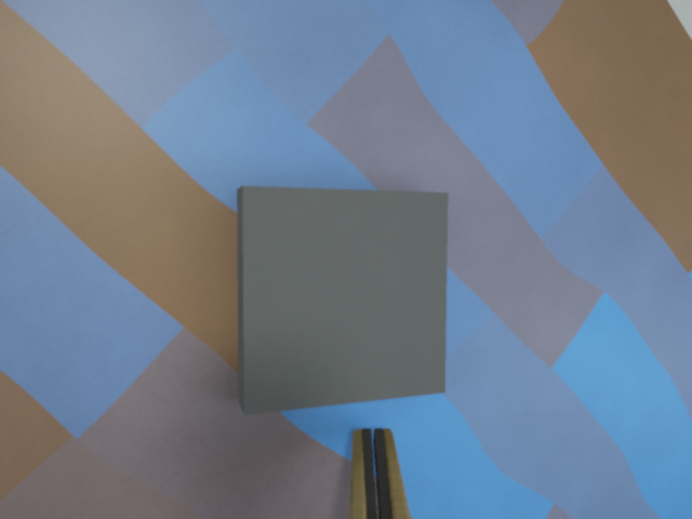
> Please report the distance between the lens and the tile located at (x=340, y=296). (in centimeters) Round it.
roughly 12 centimeters
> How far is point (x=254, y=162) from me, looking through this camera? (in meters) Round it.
roughly 0.12 meters
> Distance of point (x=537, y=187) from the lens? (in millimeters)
roughly 145 millimeters
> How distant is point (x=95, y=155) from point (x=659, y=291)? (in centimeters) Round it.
roughly 17 centimeters
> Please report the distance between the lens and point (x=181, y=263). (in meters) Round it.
roughly 0.11 meters
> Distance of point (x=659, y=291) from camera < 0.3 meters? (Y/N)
Y
